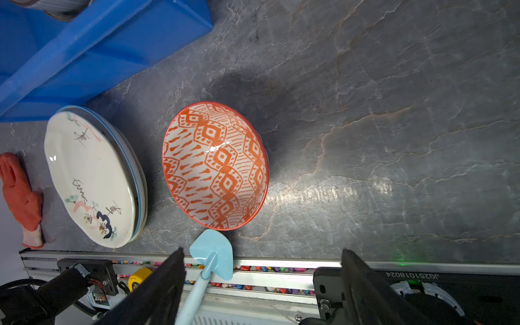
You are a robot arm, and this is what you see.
Q: What about the blue bin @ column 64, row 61, within 0.4 m of the jaw tips?
A: Yes
Q: How far is the orange bowl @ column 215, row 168 laterally from where the fingertips are? Roughly is fine.
A: Left: 0.06 m
Q: What is the forward (approach-axis) distance from the jaw tips to the orange bowl? Roughly is fine.
A: ~0.13 m
